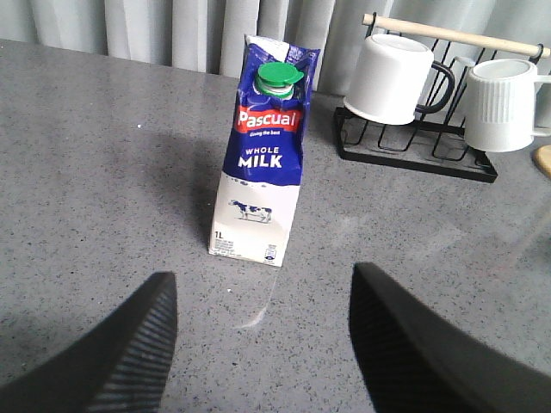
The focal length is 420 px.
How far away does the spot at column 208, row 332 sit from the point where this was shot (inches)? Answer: 14.0 inches.
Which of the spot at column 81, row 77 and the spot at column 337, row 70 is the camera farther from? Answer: The spot at column 337, row 70.
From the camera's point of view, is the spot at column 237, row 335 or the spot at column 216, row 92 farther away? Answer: The spot at column 216, row 92.
